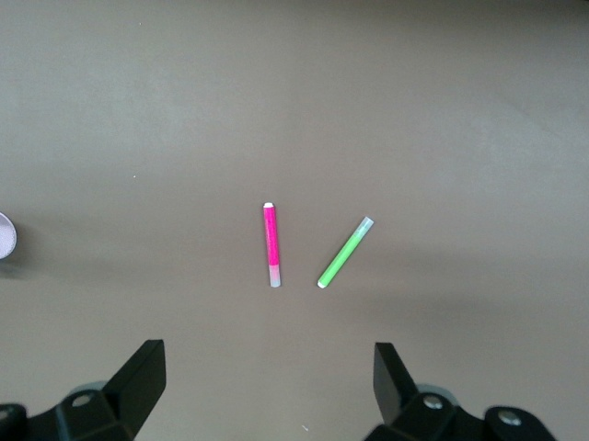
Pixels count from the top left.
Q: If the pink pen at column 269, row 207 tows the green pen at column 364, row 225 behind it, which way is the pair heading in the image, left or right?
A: left
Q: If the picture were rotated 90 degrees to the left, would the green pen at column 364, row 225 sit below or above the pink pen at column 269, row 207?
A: above
